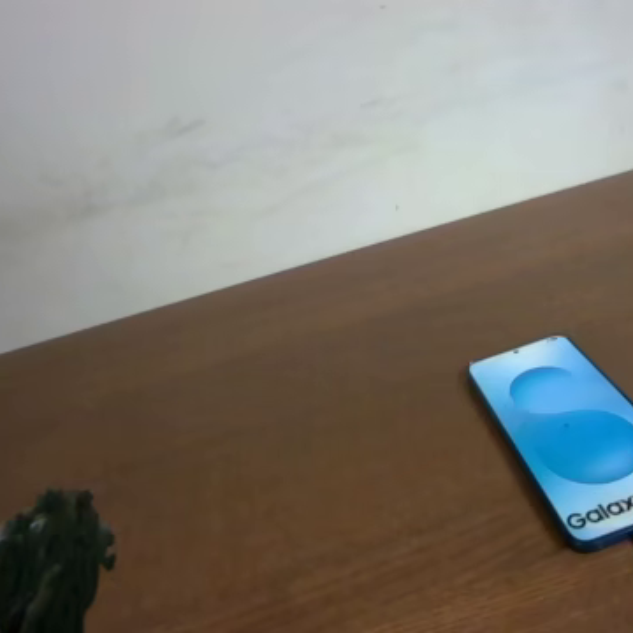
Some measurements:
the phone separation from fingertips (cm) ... 24.8
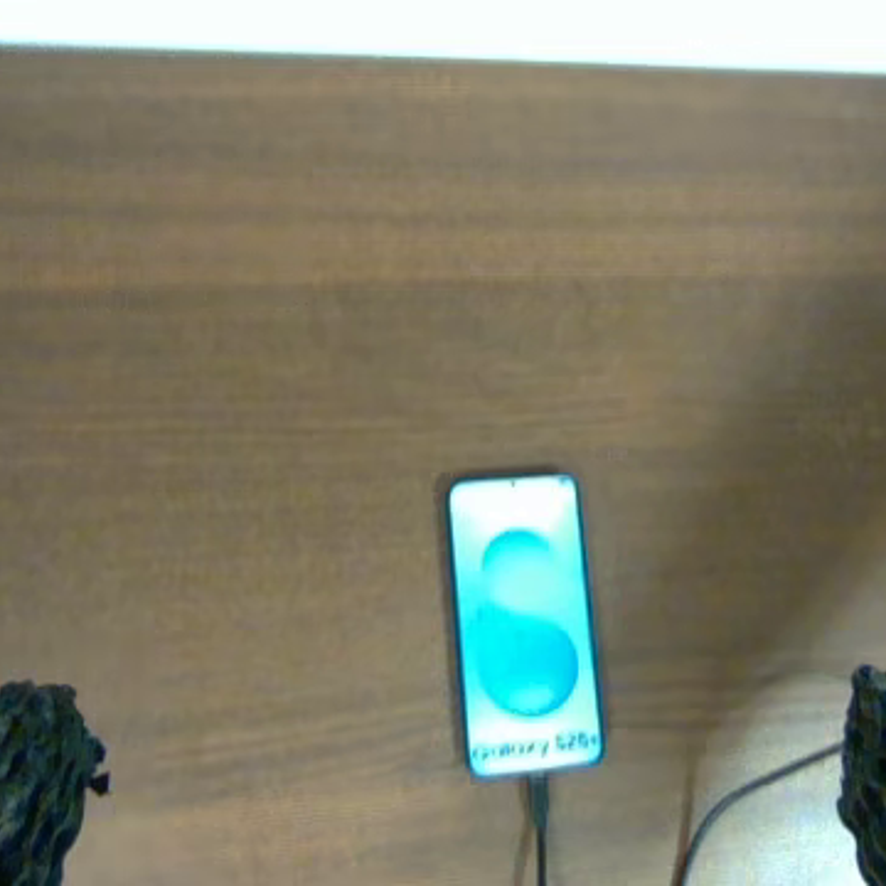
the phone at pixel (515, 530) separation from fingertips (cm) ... 35.3
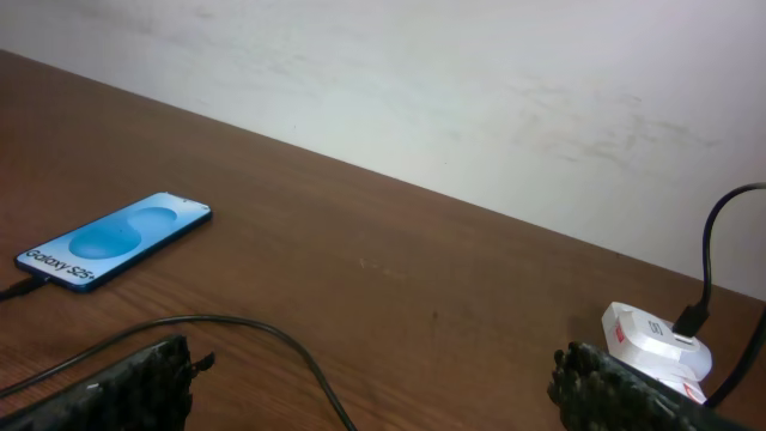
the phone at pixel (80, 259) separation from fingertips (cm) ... 34.6
